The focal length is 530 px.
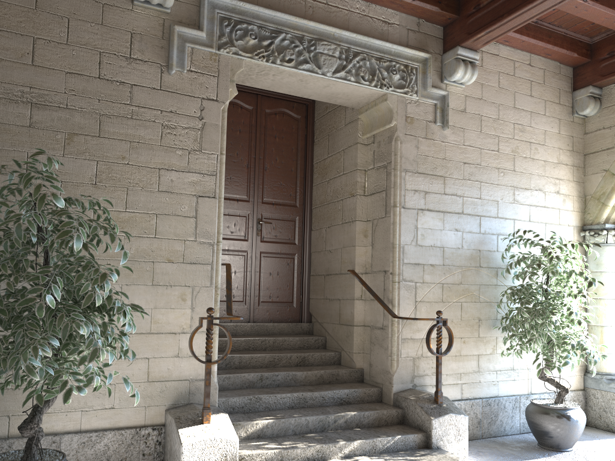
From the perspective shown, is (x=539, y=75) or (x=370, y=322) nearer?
(x=370, y=322)

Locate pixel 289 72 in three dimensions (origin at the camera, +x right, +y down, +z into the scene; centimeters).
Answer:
(-12, -122, 355)

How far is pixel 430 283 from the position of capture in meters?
3.93

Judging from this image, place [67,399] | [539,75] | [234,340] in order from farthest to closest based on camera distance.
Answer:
[539,75], [234,340], [67,399]

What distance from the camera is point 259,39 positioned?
3.41 metres

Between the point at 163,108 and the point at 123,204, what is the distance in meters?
0.62

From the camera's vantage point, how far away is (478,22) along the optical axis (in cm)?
378

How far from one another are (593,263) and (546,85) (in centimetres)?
159

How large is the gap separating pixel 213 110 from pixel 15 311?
63.4 inches

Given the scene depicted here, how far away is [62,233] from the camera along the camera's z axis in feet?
6.70

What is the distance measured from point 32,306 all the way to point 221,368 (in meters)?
1.96

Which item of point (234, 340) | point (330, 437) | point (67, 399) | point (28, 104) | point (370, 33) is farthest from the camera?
point (234, 340)

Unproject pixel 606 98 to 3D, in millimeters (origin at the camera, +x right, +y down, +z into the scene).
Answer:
(2594, -1357, 4610)

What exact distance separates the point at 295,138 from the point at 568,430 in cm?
320

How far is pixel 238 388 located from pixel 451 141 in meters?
2.43

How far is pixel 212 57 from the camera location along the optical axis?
3278 mm

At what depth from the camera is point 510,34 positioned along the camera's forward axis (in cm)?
420

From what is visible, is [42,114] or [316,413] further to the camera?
[316,413]

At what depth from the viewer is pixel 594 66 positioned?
180 inches

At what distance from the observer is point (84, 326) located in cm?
207

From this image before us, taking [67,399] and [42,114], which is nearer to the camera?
[67,399]

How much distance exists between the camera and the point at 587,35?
4.53 metres

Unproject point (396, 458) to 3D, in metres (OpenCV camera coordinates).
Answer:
(0.53, 1.20, 3.14)
